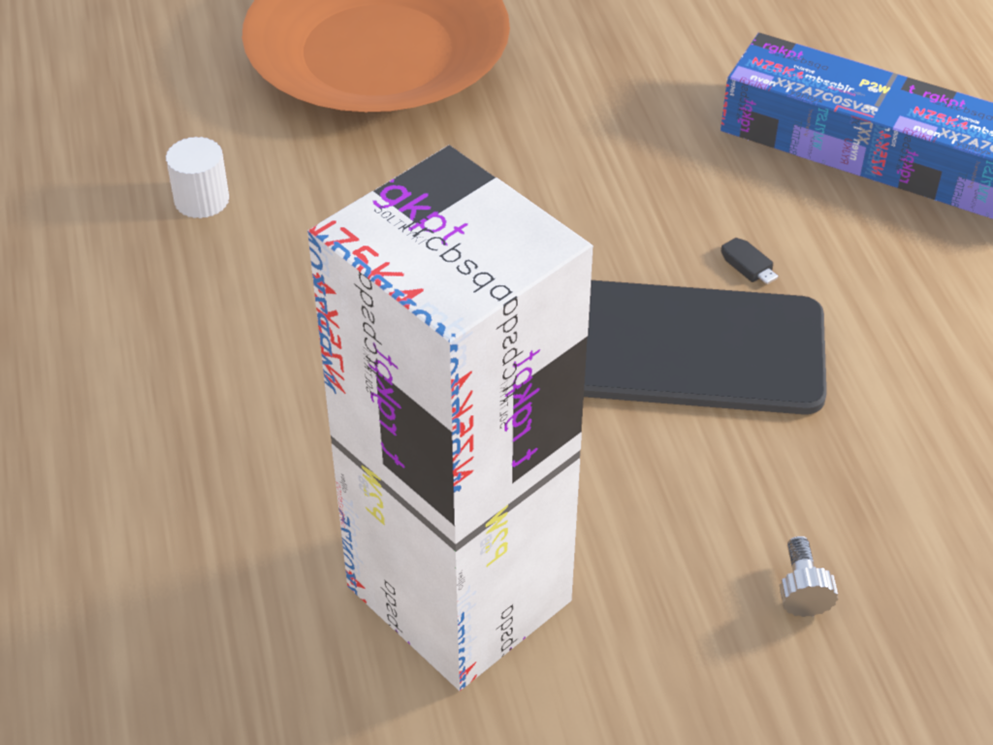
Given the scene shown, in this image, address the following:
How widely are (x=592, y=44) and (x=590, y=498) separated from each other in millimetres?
344

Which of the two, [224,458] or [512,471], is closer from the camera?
[512,471]

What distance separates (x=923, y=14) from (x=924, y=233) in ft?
0.649

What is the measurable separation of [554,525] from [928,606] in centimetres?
18.0

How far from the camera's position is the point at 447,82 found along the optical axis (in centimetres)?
96.4

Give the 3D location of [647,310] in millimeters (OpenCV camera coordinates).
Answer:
(76, -31, 848)

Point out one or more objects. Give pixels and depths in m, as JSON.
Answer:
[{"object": "phone", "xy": [705, 347], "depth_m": 0.832}, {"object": "plate", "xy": [374, 48], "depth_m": 0.999}]

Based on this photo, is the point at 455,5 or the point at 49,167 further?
the point at 455,5

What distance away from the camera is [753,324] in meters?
0.842

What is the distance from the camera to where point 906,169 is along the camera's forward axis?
2.987 feet

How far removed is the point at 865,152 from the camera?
3.005 feet

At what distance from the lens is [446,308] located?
1.832 ft

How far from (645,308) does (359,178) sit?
0.609 ft

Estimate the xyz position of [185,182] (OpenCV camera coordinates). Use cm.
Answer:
(-16.4, -10.0, 88.9)

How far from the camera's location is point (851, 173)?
93.0 centimetres

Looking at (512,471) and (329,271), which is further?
(512,471)

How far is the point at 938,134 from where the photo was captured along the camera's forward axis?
89.3 centimetres

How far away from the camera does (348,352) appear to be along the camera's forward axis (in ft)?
2.011
